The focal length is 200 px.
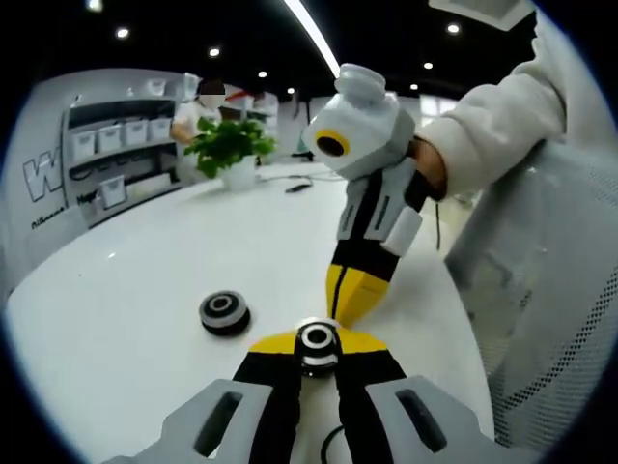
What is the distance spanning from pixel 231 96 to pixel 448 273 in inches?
171.68

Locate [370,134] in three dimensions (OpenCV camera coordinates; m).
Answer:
(0.037, -0.068, 0.121)

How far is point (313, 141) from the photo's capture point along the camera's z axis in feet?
0.486

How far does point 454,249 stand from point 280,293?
8.79 inches

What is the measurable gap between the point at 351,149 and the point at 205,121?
73.7 centimetres

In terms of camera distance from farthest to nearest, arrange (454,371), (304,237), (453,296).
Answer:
(304,237) > (453,296) > (454,371)

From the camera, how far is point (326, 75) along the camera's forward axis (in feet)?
12.215

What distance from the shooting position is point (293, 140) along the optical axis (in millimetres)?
4769

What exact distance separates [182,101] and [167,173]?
979 mm

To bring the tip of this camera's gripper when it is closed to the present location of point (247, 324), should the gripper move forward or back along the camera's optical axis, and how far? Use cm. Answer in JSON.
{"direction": "forward", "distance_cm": 3.7}

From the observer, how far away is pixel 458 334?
4.83 inches

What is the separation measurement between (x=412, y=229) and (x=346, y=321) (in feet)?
0.250

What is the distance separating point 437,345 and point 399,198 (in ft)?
0.374

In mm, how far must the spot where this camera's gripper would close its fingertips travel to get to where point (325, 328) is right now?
7

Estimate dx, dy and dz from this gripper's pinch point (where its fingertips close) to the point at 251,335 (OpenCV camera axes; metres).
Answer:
(-0.053, 0.019, 0.028)

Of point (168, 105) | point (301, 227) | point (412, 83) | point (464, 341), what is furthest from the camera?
point (412, 83)

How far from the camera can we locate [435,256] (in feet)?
0.770

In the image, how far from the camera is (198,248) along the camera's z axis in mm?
288

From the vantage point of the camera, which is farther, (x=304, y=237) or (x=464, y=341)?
(x=304, y=237)

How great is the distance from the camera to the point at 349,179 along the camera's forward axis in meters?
0.183

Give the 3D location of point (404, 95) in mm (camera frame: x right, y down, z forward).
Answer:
(2227, -3525, 3833)

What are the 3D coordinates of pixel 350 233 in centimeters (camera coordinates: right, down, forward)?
(2.9, -0.3, 16.4)

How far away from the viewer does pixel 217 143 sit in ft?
2.025

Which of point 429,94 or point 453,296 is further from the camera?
point 429,94

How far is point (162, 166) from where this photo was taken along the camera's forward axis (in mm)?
2072

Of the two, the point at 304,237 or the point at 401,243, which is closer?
the point at 401,243

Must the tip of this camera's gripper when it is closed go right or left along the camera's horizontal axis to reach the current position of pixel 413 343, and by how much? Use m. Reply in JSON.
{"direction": "right", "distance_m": 0.071}
